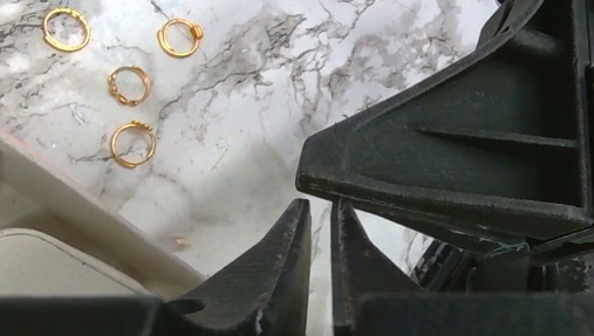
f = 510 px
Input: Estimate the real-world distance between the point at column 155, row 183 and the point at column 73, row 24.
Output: Approx. 0.088 m.
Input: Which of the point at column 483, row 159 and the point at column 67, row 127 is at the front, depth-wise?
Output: The point at column 483, row 159.
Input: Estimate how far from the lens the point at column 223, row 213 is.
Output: Approx. 0.295 m.
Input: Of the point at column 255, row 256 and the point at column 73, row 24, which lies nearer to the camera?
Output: The point at column 255, row 256.
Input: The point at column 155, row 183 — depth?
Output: Approx. 0.272 m.
